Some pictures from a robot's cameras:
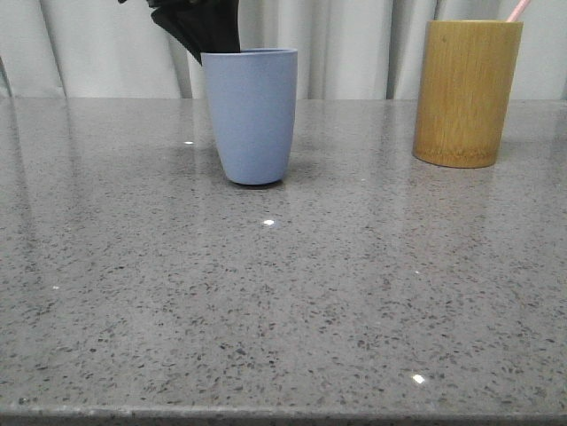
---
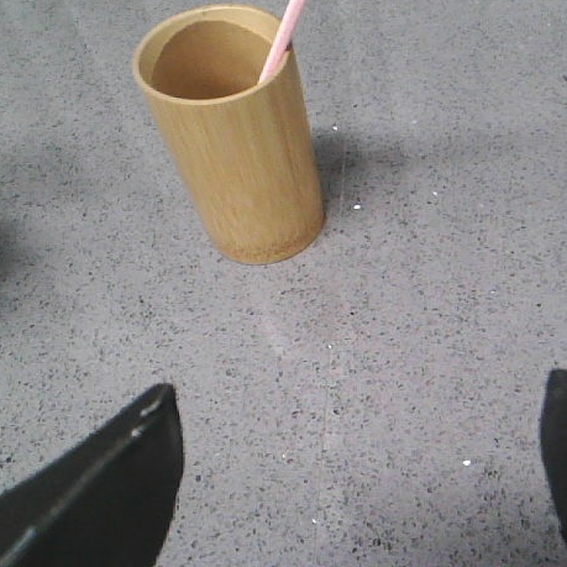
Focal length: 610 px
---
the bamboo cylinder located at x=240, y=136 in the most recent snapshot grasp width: 7.4 centimeters.
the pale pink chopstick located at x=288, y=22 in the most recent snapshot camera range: 28.4 centimeters.
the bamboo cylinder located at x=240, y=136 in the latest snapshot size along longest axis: 14.6 centimeters.
